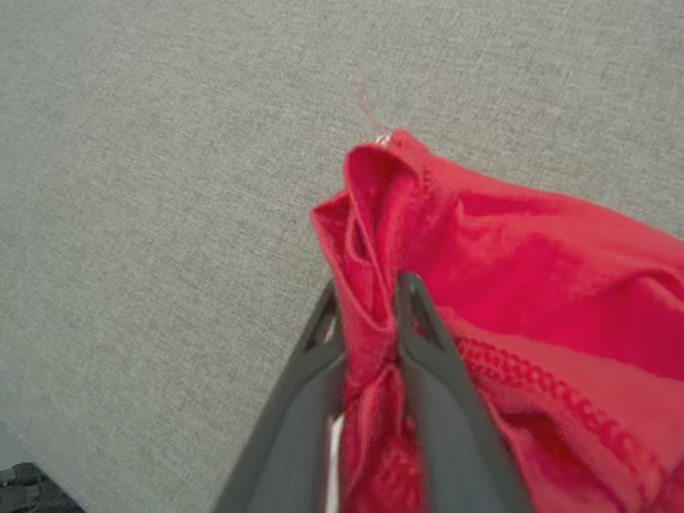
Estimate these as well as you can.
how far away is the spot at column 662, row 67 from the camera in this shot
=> It's about 15.9 centimetres away.
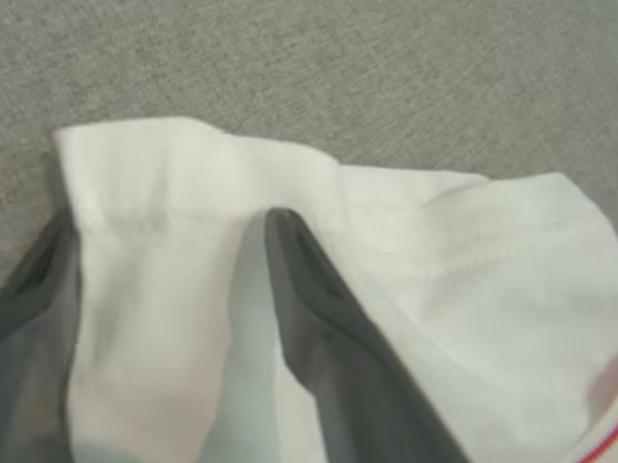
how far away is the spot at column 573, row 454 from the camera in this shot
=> It's about 15.9 centimetres away.
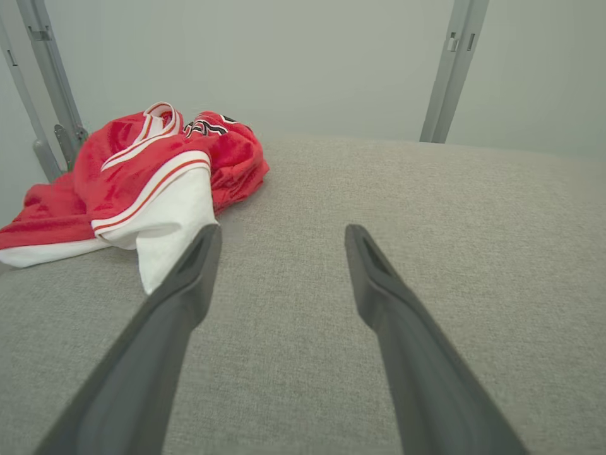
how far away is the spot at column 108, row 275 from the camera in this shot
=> It's about 24.6 centimetres away.
